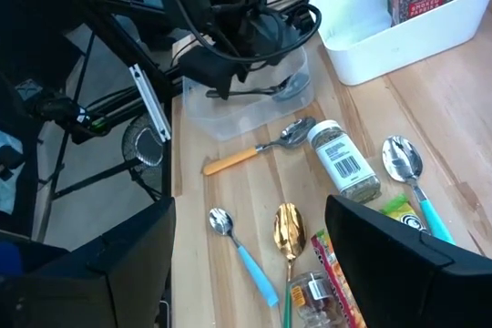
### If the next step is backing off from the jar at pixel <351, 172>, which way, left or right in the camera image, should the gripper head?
left

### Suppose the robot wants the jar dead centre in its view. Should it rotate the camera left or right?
right

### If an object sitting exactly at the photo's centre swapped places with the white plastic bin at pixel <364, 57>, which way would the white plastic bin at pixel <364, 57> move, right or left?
left

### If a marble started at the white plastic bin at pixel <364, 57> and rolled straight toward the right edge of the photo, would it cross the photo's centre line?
no

